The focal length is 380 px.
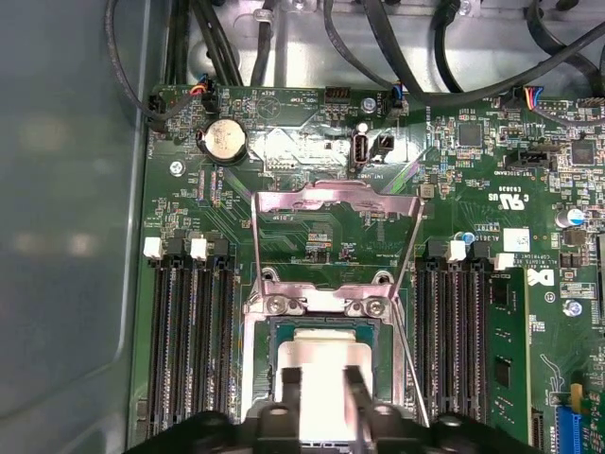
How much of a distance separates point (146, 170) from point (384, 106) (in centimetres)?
12.4

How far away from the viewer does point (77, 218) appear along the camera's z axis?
135 millimetres

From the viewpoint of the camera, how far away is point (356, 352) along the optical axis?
17.0cm

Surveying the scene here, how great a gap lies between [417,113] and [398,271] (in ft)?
0.268

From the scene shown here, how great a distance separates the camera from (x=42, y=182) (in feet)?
0.379

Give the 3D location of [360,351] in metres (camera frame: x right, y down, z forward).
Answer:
(0.027, 0.055, 0.170)

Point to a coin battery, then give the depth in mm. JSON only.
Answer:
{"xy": [225, 141], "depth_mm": 182}

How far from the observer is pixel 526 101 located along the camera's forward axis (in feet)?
0.576

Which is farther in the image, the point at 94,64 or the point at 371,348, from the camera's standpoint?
the point at 371,348

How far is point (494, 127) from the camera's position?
0.190 m

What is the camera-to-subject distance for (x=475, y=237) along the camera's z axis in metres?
0.184

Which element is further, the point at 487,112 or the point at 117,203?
the point at 487,112

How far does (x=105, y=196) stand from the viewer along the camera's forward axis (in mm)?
155

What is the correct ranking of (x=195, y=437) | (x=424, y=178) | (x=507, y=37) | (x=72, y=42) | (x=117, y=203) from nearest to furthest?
(x=195, y=437)
(x=72, y=42)
(x=117, y=203)
(x=424, y=178)
(x=507, y=37)

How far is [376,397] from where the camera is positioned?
17.5 centimetres

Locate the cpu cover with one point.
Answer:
(337, 200)

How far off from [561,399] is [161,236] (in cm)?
20.8

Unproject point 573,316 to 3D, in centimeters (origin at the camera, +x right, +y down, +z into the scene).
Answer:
(13.3, 4.2, 18.1)

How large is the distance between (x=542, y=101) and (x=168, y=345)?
223 millimetres
